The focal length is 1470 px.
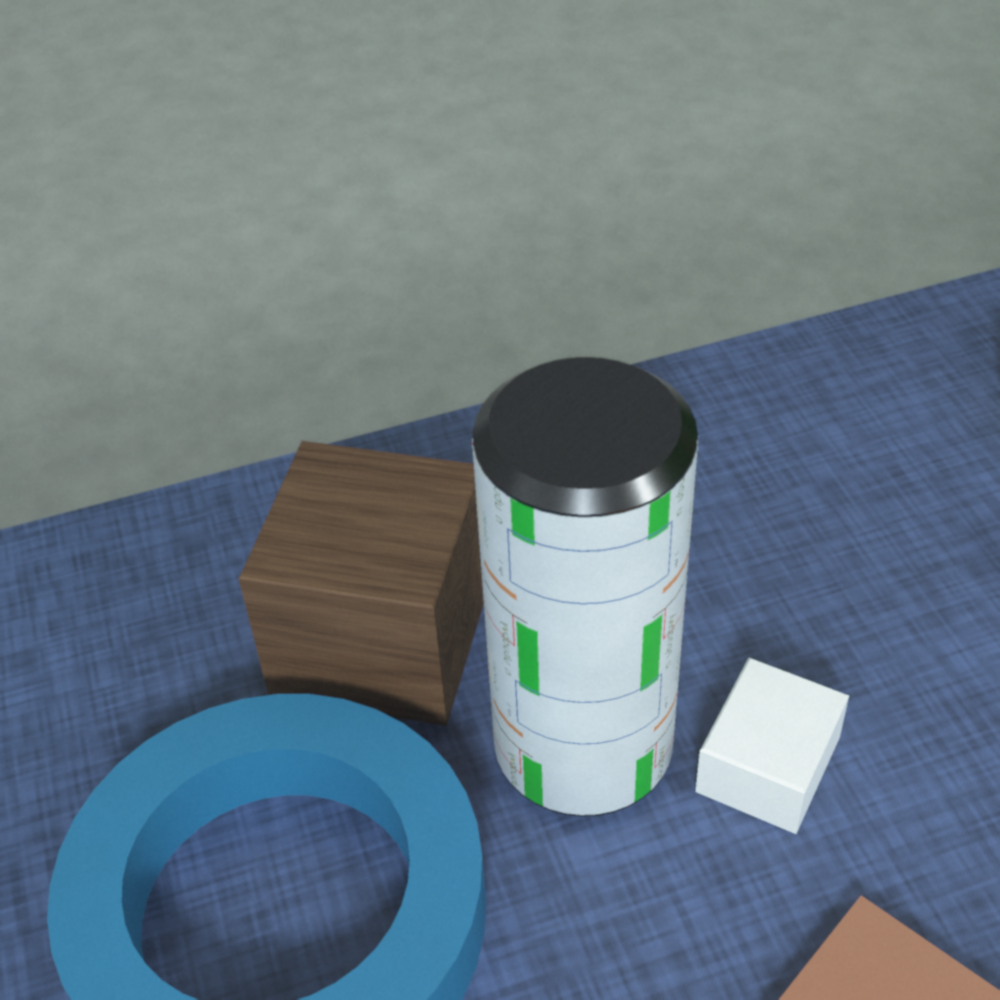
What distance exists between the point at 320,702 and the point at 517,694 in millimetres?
68

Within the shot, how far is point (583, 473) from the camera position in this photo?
330 millimetres

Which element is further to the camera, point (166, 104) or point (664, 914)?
point (166, 104)

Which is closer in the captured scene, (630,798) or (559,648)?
(559,648)

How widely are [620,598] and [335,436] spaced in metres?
1.547

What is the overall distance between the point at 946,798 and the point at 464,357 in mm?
1583

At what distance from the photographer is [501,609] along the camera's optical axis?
367mm

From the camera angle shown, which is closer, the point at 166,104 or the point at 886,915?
the point at 886,915

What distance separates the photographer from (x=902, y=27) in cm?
252.5

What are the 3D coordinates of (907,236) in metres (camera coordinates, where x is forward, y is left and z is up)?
(2.117, -0.589, 0.381)

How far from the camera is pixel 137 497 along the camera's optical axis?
518 mm

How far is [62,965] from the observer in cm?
37.1

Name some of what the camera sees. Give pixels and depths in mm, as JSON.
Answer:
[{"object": "block", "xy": [771, 744], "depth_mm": 410}]

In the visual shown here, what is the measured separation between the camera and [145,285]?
2.106m

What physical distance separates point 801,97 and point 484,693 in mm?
2117

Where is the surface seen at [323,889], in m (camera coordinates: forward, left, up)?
(0.409, 0.049, -0.109)

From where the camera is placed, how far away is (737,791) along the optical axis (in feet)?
1.361

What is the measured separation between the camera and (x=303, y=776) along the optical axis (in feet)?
1.389
